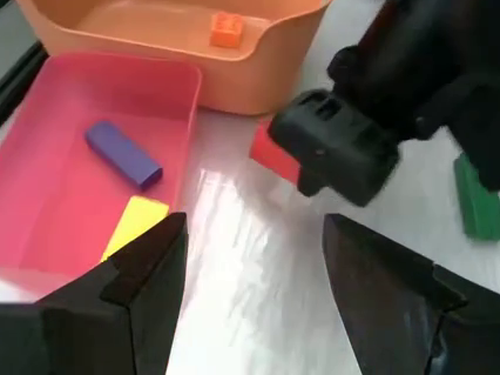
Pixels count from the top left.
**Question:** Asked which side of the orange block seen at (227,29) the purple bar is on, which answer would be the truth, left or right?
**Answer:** Left

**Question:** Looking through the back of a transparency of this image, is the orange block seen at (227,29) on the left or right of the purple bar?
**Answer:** Left

